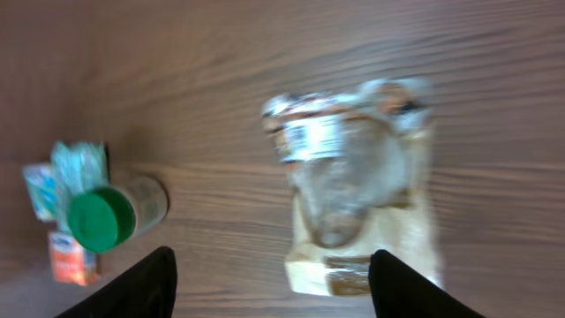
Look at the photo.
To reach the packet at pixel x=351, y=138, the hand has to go right.
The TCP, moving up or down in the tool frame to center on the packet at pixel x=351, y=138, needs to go 0.022 m down.
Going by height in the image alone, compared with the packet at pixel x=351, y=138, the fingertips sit lower.
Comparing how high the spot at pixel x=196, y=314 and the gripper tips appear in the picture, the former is lower.
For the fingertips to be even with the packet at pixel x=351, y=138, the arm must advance 0.177 m.
